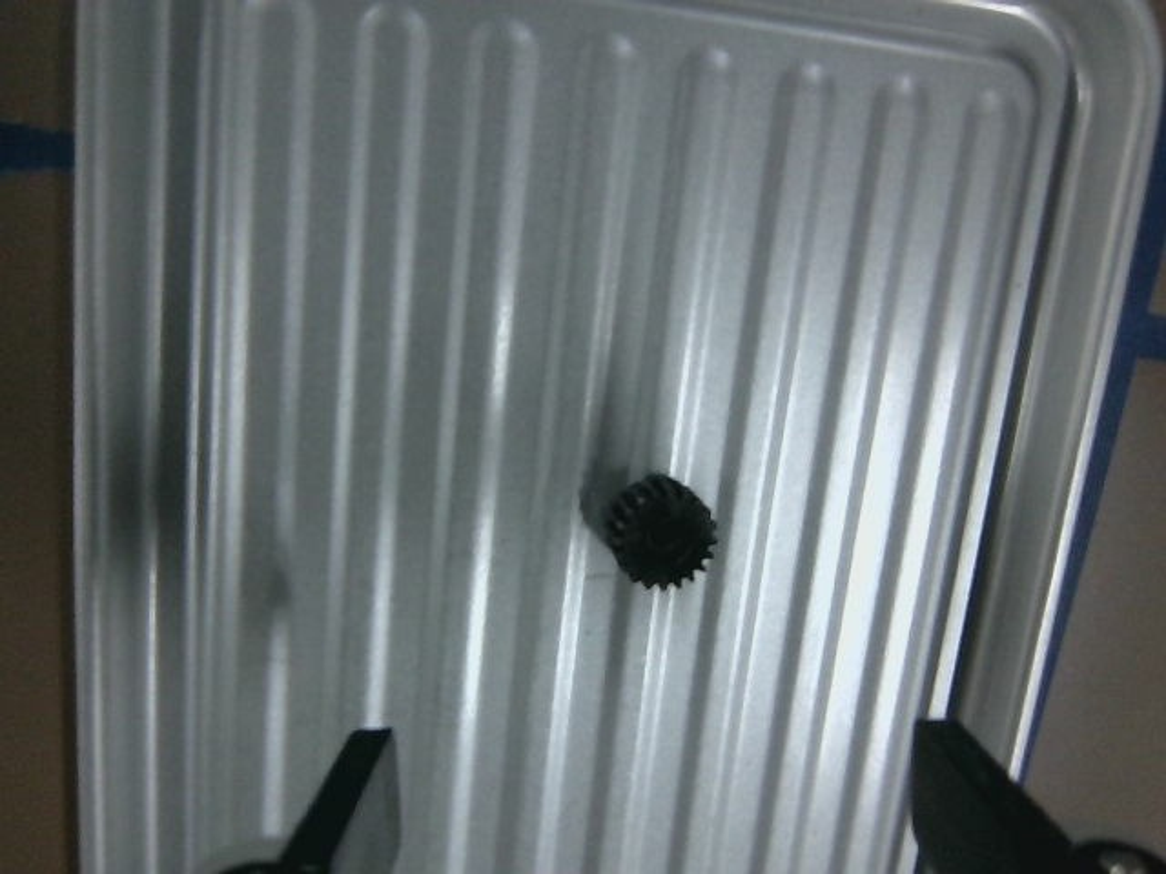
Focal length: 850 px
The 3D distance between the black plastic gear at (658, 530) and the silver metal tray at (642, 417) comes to 2.4 cm.
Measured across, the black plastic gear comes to 2.1 cm.
